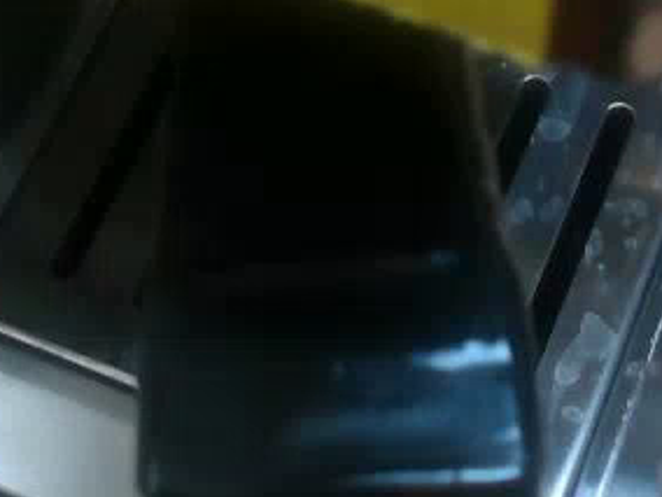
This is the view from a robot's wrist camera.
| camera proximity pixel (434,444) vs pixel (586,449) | pixel (434,444) |
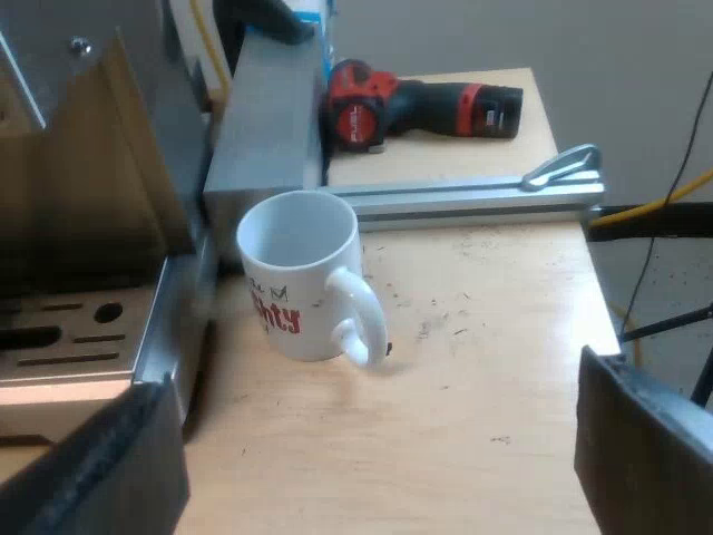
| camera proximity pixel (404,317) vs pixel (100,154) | pixel (100,154) |
